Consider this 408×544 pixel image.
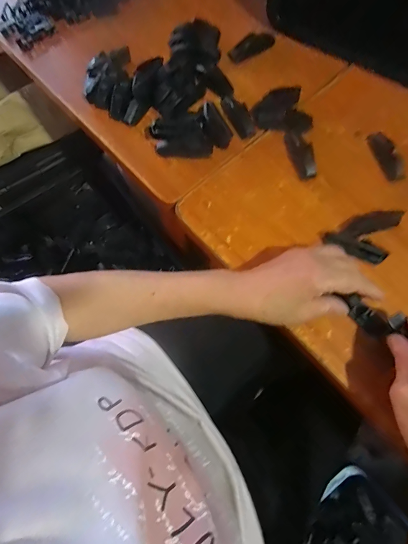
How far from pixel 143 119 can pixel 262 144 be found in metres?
0.171

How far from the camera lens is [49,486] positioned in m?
0.182

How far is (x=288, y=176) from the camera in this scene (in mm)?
411

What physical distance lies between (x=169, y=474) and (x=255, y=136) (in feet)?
1.312

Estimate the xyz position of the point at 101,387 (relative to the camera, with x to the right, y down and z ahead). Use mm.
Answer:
(-88, 99, 272)

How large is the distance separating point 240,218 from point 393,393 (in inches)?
9.49

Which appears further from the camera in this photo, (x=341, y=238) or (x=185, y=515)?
(x=341, y=238)

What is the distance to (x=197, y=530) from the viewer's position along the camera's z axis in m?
0.232

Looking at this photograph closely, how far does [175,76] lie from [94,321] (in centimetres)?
36.2

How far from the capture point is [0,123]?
28.15 inches

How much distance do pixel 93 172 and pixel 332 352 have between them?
0.688m

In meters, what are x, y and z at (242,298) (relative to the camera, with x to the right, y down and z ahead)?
(0.038, 0.026, 0.315)

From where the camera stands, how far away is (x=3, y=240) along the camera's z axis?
69.9 cm

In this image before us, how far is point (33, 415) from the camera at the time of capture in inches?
7.96

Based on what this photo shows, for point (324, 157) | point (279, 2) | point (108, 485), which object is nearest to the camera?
point (108, 485)

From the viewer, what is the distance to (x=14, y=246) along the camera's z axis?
0.698 m

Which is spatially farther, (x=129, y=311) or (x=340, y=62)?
(x=340, y=62)

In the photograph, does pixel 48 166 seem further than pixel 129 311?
Yes

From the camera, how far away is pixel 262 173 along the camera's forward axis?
412 millimetres

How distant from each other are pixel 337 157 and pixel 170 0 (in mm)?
418

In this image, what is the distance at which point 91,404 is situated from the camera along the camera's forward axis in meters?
0.247

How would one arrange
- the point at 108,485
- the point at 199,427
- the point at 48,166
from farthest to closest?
the point at 48,166 → the point at 199,427 → the point at 108,485

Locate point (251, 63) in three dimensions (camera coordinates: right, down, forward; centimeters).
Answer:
(7.3, -32.0, 48.4)
